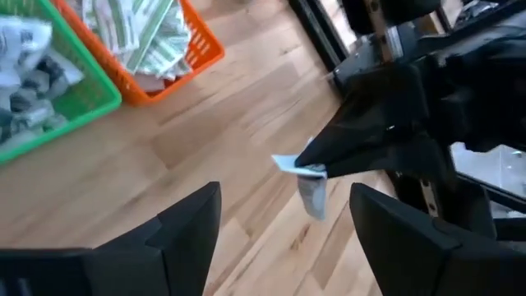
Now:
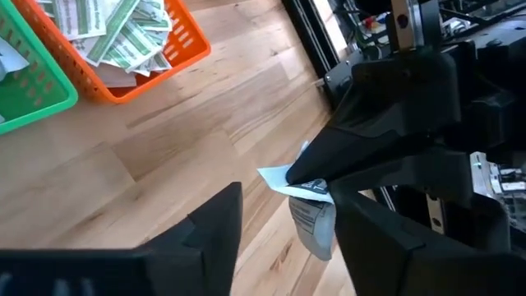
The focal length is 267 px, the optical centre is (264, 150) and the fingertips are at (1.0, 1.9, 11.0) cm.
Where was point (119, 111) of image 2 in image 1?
[152, 110]
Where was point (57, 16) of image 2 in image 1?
[102, 36]
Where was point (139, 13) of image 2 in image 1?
[164, 27]
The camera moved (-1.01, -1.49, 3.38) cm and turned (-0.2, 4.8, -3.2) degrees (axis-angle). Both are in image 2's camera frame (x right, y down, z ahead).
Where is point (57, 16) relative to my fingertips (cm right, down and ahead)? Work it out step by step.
In image 1: (102, 36)
Lens distortion: small
Without the rotation = (102, 36) rotated by (0.2, -4.8, 3.2) degrees = (77, 18)
Shift in x = 77 - 57 = 20 px
Pixels from centre = 77 - 264 = -187 px
Depth = (focal length * move right - pixels from centre * move ahead) / shift = (267 * (-1.01) - (-187) * 3.38) / 20 = (-269.67 - (-632.06)) / 20 = 362.39 / 20 = 18.1 cm
Right of the camera: about -14.2 cm
Down from the camera: about -9.2 cm
From the fingertips = (right, down, depth) - fingertips = (-14.2, -9.2, 18.1) - (1.0, 1.9, 11.0) = (-15.2, -11.1, 7.1) cm
Would the fingertips close on that exact spot? no
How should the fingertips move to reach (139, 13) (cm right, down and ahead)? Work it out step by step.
In image 1: (164, 27)
Lens distortion: small
Without the rotation = (164, 27) rotated by (0.2, -4.8, 3.2) degrees = (145, 15)
Shift in x = 145 - 139 = 6 px, too small to triangulate
Depth by eye: about 21.0 cm
Right of the camera: about -10.0 cm
Down from the camera: about -10.9 cm
From the fingertips = (right, down, depth) - fingertips = (-10.0, -10.9, 21.0) - (1.0, 1.9, 11.0) = (-11.0, -12.8, 10.0) cm
Would the fingertips close on that exact spot? no
